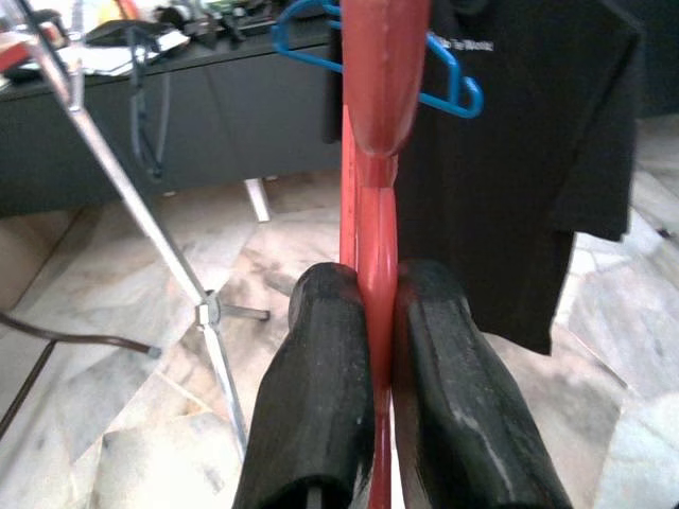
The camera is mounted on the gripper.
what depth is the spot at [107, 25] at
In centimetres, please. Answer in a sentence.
The spot at [107, 25] is at a depth of 100.1 cm.

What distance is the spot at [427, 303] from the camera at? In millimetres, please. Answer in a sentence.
The spot at [427, 303] has a depth from the camera of 74 mm.

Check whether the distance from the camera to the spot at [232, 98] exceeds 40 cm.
Yes

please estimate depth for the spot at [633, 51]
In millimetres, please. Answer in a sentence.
The estimated depth of the spot at [633, 51] from the camera is 365 mm.

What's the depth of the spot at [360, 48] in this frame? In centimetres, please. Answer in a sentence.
The estimated depth of the spot at [360, 48] from the camera is 6.1 cm.

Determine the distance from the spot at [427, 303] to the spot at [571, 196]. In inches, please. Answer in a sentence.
The vector from the spot at [427, 303] to the spot at [571, 196] has a length of 18.7 in.

